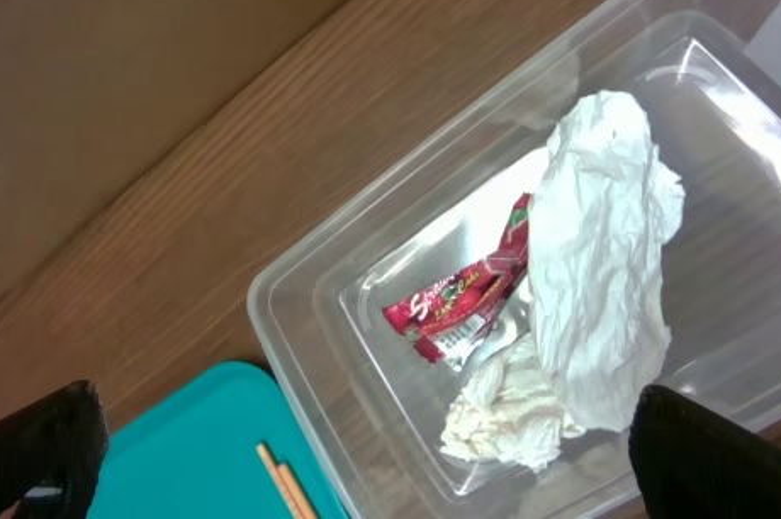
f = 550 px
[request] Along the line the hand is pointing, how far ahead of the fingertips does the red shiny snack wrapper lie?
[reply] roughly 20.4 centimeters
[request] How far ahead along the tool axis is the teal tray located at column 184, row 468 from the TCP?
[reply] roughly 24.1 centimeters
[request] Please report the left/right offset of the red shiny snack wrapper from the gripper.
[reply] right 4.6 centimeters
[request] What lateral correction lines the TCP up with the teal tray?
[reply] left 14.7 centimeters
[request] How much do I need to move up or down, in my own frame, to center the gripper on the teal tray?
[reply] down 30.0 centimeters
